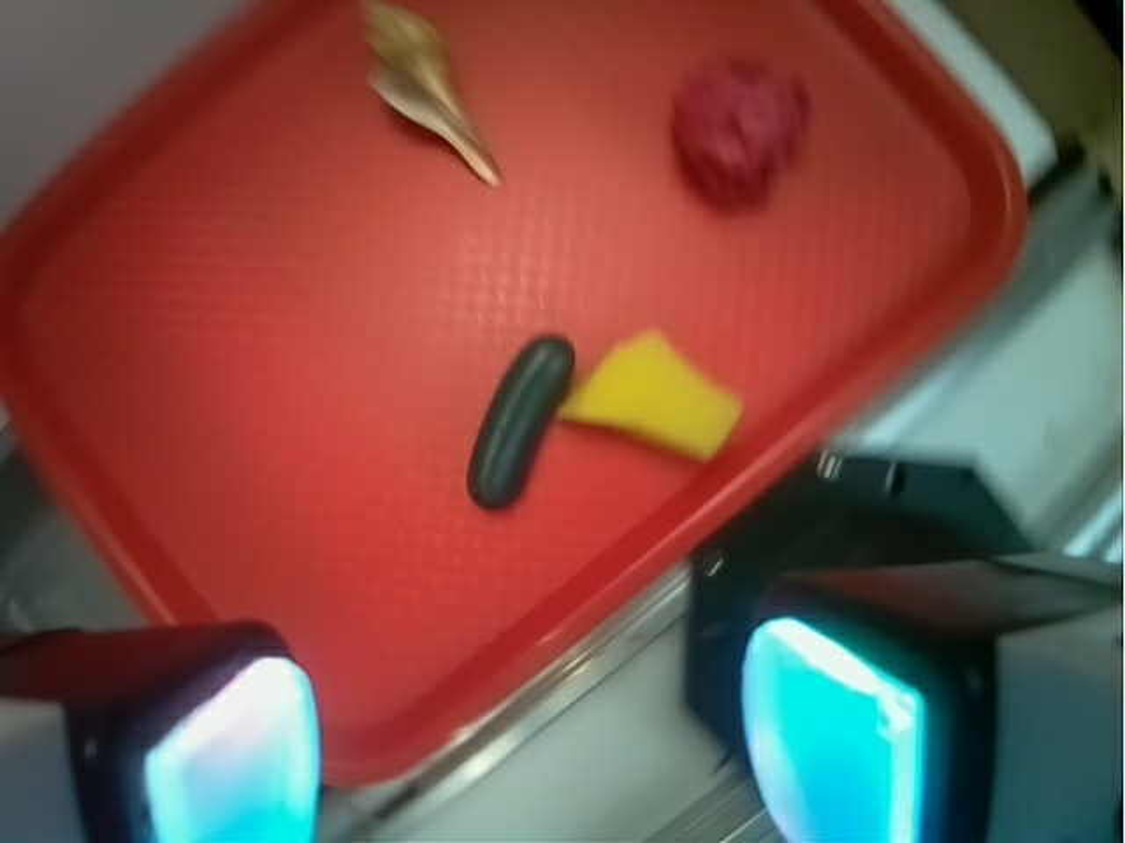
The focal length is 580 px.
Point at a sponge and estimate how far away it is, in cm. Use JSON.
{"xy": [645, 394], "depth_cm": 20.2}
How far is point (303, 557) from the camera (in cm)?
23.4
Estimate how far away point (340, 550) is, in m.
0.233
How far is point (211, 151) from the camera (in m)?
0.237
